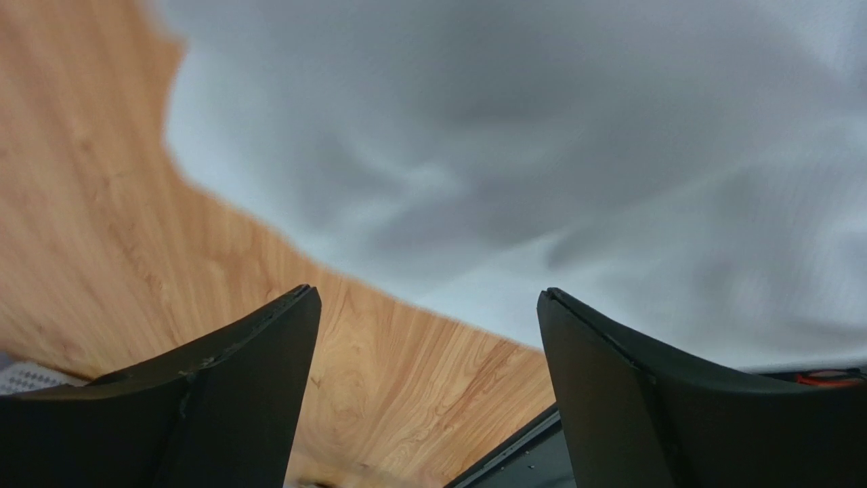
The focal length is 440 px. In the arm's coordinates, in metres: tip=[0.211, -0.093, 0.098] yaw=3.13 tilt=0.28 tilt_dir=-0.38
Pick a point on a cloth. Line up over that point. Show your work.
Cloth: pixel (495, 150)
Where the gripper would land: (473, 157)
Offset right in the picture ≈ 0.010 m
Offset up in the picture ≈ 0.005 m
Picture right, in the arm's axes = (cos(yaw), sin(yaw)) = (cos(3.13), sin(3.13)) = (-1.000, 0.012)
Picture up, in the arm's axes = (-sin(yaw), cos(yaw)) = (-0.012, -1.000)
Move = offset right * picture right + offset up * picture up = 0.010 * (-1.000, 0.012) + 0.005 * (-0.012, -1.000) = (-0.010, -0.005) m
New position = tip + move = (0.211, -0.093) + (-0.010, -0.005) = (0.201, -0.098) m
Distance to move = sqrt((-0.010)^2 + (-0.005)^2) = 0.011 m
Lined up to begin with (within 0.02 m)? 0.011 < 0.02, so yes
